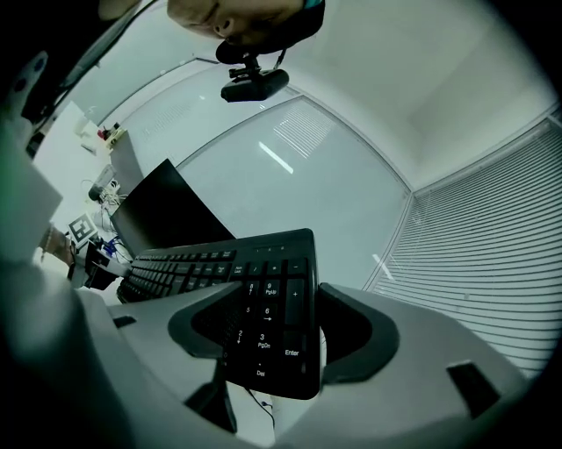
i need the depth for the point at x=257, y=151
0.751 meters.
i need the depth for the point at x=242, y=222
0.629 meters.
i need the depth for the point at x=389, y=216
0.749 meters.
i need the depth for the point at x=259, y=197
0.672 meters.
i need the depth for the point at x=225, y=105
0.839 meters.
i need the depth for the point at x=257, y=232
0.624 meters.
